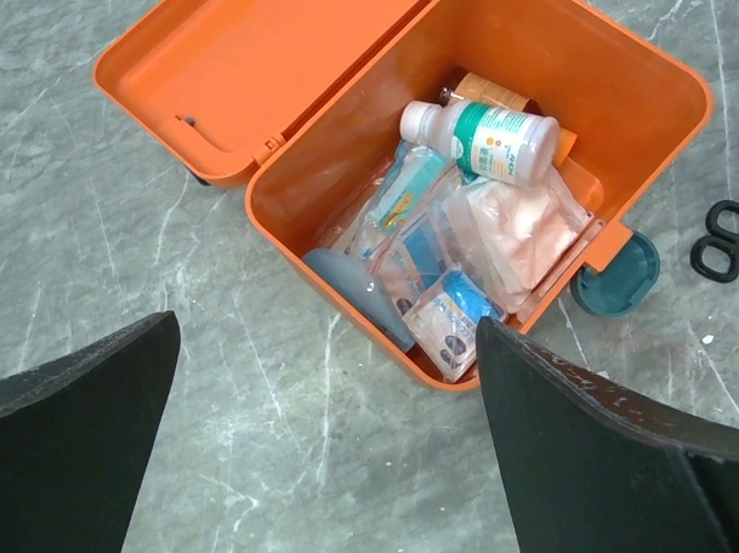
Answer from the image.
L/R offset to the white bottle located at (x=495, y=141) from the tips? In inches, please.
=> 3.8 to the right
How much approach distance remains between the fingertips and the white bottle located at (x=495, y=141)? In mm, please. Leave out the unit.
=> 181
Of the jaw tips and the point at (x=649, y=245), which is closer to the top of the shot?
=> the point at (x=649, y=245)
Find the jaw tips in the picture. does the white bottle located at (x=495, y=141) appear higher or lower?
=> higher
